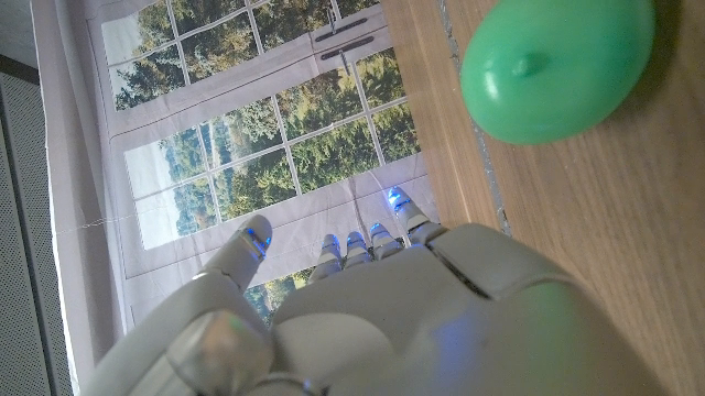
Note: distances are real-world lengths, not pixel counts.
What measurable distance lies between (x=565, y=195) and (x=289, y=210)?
1.548 feet

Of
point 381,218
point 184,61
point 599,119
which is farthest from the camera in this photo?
point 184,61

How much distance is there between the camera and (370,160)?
21.35 inches

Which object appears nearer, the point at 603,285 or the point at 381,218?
the point at 603,285

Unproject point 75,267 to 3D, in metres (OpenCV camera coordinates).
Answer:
(-0.616, 0.134, 0.560)

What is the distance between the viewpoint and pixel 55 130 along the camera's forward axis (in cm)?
59.0

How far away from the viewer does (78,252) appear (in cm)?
56.5

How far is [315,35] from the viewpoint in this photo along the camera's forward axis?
1.872 ft

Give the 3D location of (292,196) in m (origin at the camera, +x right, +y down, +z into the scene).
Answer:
(-0.122, -0.015, 0.552)

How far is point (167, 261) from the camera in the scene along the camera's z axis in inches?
22.33

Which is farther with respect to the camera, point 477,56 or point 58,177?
point 58,177

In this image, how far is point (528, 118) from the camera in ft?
0.37

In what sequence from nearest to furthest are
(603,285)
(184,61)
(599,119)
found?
(599,119) → (603,285) → (184,61)

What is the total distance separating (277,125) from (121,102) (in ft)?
1.34

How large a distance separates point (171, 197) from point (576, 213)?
703 mm

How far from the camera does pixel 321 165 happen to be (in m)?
0.55

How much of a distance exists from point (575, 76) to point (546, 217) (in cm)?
13.0

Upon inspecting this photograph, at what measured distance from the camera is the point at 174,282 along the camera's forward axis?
22.11 inches

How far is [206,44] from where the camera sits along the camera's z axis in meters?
0.60

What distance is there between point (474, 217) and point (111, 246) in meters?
0.77

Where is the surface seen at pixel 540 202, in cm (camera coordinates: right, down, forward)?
(15.7, -0.1, 20.0)

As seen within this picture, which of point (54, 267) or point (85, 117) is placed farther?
point (85, 117)

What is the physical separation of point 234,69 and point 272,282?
1.539 feet
